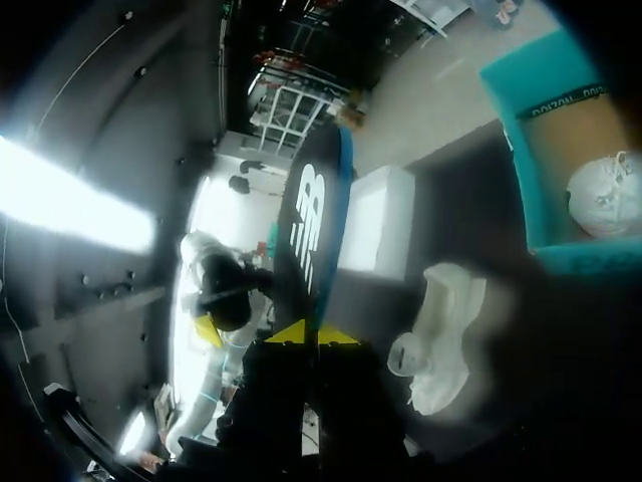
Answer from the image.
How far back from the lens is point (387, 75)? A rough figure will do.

229 cm

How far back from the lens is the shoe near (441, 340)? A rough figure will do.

25 cm

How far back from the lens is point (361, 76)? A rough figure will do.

298 cm

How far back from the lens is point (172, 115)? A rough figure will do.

252 cm

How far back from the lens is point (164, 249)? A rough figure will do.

394 cm

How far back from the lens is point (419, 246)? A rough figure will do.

47 cm

